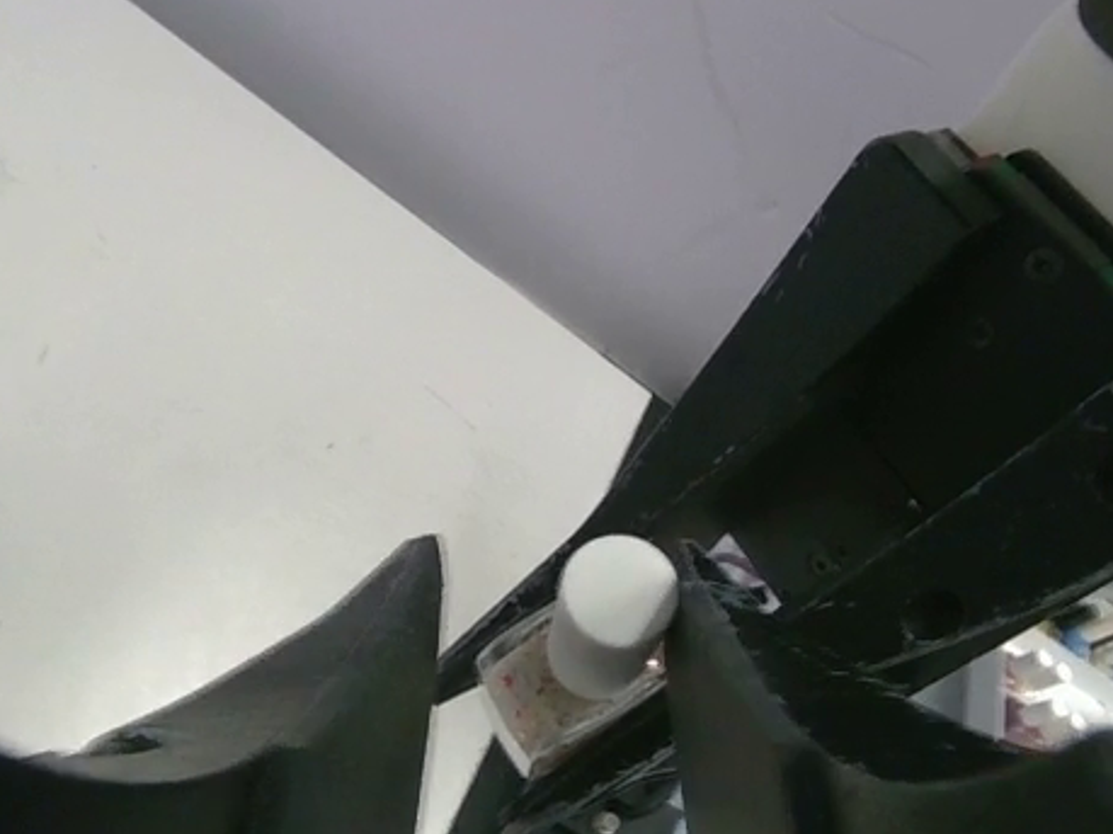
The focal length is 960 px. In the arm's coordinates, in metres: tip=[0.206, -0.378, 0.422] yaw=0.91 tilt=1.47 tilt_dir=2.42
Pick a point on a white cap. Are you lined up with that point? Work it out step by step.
White cap: pixel (617, 602)
Going straight down, the gripper lands at: (549, 555)
Error right in the image ≈ 0.002 m
Error up in the image ≈ -0.014 m
Image right, in the arm's axes = (cos(yaw), sin(yaw)) = (cos(0.91), sin(0.91)) = (0.614, 0.790)
Image up, in the arm's axes = (-sin(yaw), cos(yaw)) = (-0.790, 0.614)
Move = error right × image right + error up × image up = 0.002 × (0.614, 0.790) + (-0.014) × (-0.790, 0.614) = (0.012, -0.007) m
Target = tip + move = (0.206, -0.378) + (0.012, -0.007) = (0.218, -0.385) m
Distance to move = √(0.012² + (-0.007)²) = 0.014 m
Lined up (within 0.02 m)? 0.014 < 0.02, so yes
